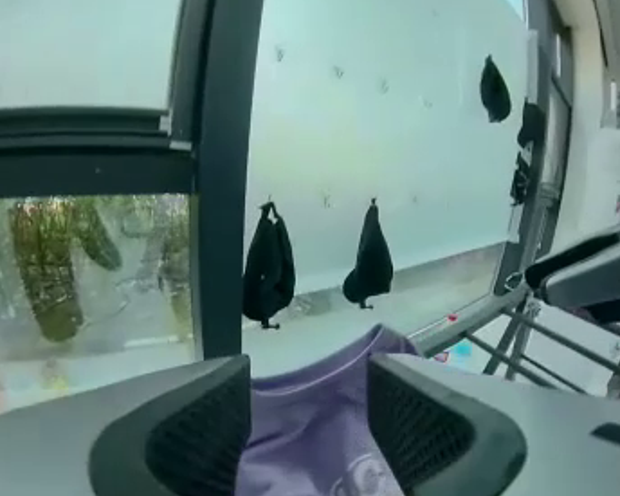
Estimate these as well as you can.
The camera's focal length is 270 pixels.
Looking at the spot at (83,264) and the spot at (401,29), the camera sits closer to the spot at (83,264).
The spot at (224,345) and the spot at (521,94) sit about 1714 millimeters from each other.
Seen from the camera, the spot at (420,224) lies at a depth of 872 millimeters.
